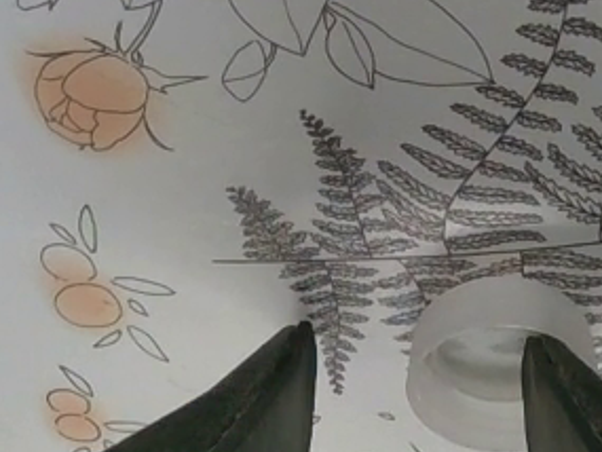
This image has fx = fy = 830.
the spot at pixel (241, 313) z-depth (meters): 0.155
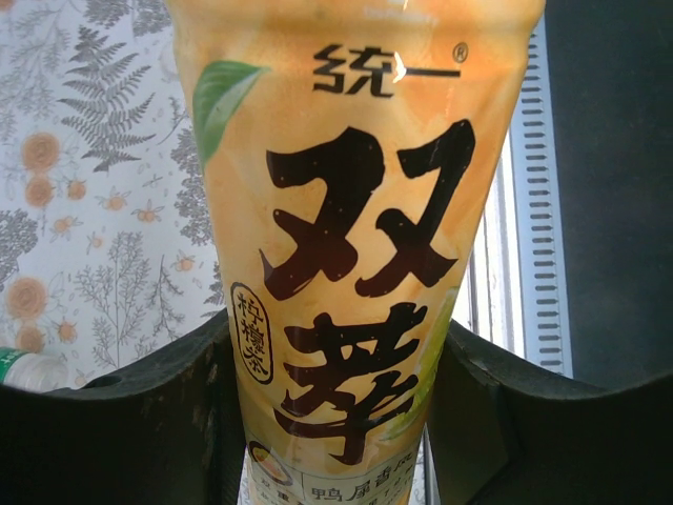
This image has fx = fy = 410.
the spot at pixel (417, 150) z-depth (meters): 0.068
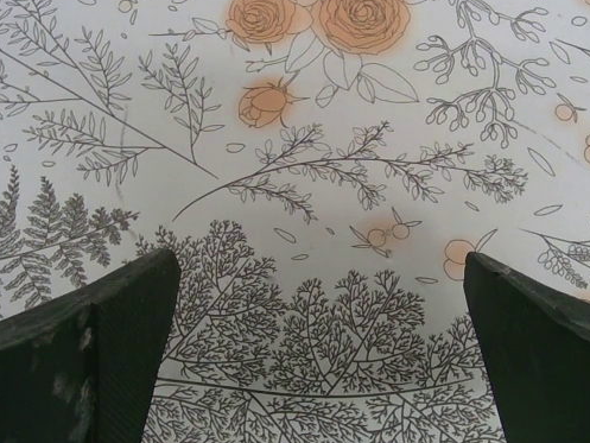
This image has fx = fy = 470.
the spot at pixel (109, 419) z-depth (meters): 0.102
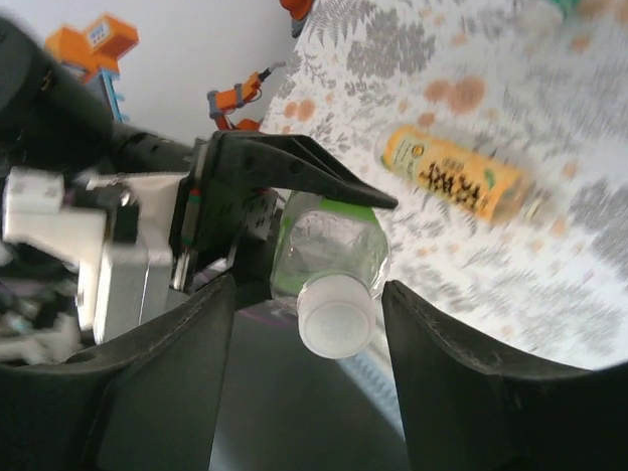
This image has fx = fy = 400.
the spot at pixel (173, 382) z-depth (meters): 0.084
